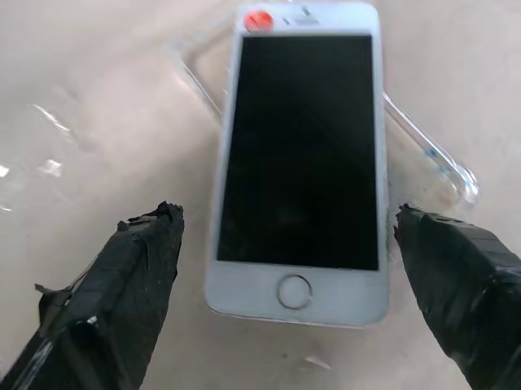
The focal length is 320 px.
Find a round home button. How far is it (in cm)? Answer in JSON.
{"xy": [294, 290], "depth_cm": 9.7}
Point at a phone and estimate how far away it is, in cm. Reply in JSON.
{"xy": [299, 231], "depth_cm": 10.2}
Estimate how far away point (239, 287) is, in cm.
9.8
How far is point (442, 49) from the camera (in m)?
0.131
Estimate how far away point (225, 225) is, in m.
0.102
